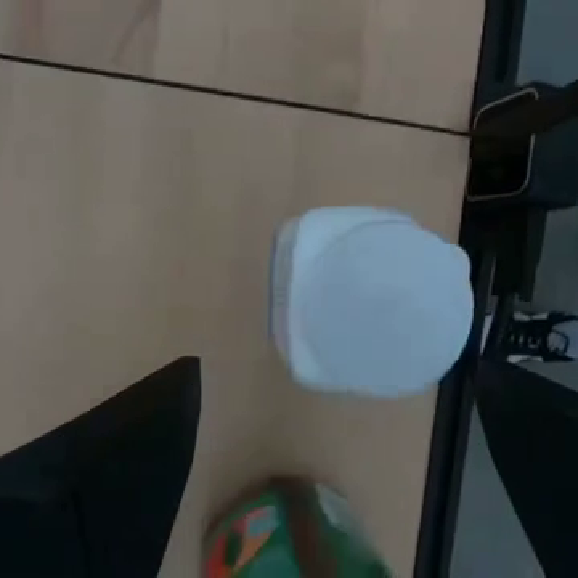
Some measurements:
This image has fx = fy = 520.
In the wrist camera image, what side-to-side and up-down translation aligns the tool tip with the white cap at (373,301)? Use cm. Number only. Positive means left and down.
=> -0.6, -1.5
I want to know how far the white cap at (373,301) is from the camera. Use cm. Number only.
=> 11.5
